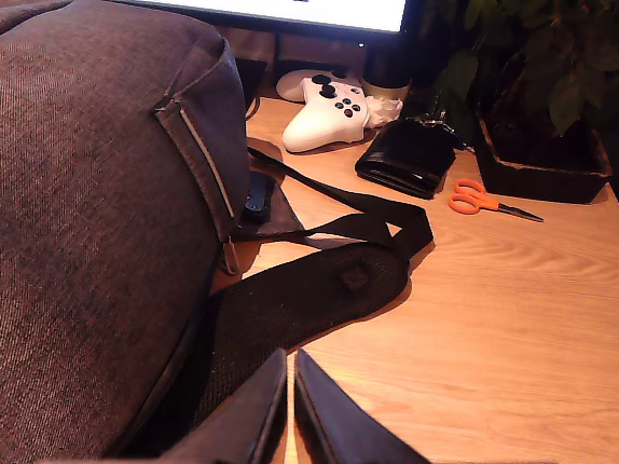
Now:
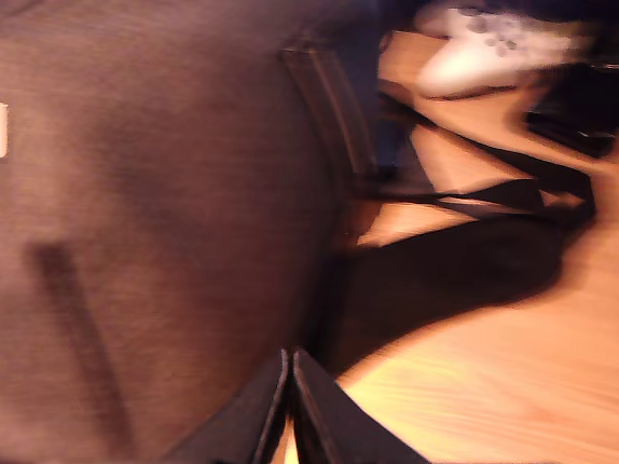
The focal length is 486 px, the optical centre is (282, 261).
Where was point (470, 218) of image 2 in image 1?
[316, 249]
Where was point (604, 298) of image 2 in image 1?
[426, 304]
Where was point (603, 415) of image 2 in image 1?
[433, 400]
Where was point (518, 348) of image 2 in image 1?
[363, 353]
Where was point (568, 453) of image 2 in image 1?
[409, 436]
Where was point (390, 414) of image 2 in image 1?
hidden
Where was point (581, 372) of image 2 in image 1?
[414, 367]
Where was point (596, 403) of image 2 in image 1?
[427, 390]
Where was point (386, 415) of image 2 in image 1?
hidden
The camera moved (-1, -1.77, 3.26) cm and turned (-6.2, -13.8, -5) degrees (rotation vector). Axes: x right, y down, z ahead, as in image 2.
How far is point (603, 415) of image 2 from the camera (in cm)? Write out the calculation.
Match in image 1: (433, 400)
Lens distortion: small
Without the rotation = (433, 400) rotated by (6.2, 13.8, 5) degrees = (556, 375)
Parallax in x = 556 - 603 = -47 px
Pixels from centre = 556 - 282 = 274 px
Depth = (focal length * move right - pixels from centre * move ahead) / parallax = (486 * (-1) - 274 * 3.26) / (-47) = (-486 - 893.24) / (-47) = -1379.24 / (-47) = 29.3 cm
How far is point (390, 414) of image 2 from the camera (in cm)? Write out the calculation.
Match in image 1: hidden, so can't triangulate
Depth by eye ~ 32.0 cm
